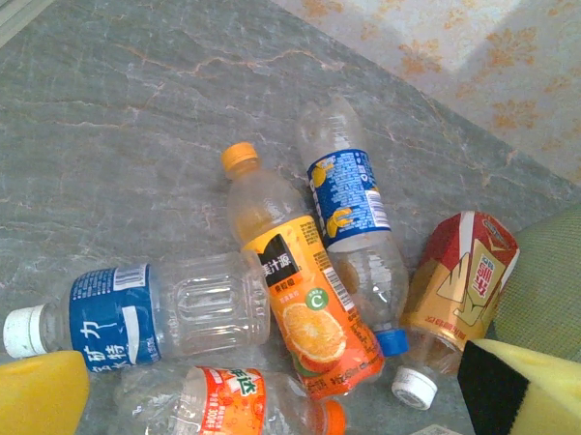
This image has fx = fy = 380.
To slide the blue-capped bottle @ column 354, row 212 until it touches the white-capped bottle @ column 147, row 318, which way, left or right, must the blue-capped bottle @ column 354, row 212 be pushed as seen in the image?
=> left
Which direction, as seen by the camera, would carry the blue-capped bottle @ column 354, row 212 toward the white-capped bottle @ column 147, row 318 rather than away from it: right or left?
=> left
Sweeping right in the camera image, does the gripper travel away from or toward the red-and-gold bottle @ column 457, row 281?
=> toward
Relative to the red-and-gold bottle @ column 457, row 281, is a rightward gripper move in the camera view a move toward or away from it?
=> toward
